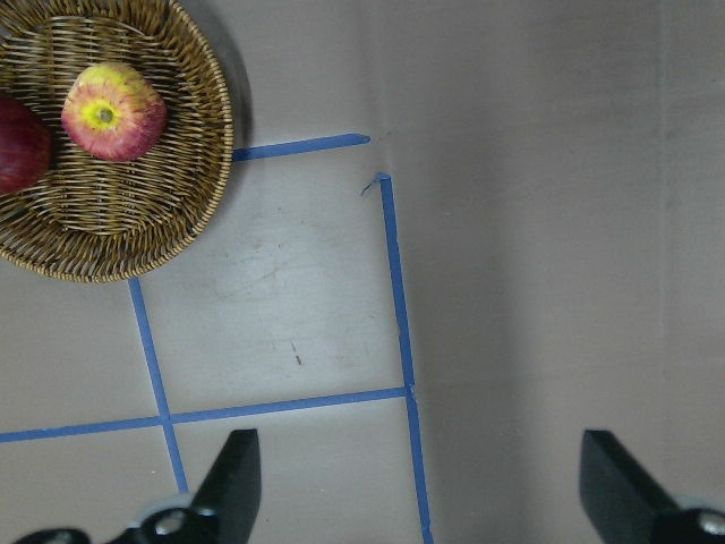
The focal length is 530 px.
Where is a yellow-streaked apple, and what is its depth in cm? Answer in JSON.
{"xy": [114, 112], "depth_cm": 38.5}
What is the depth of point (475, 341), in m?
0.484
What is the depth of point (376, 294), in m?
0.474
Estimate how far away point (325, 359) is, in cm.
48.9
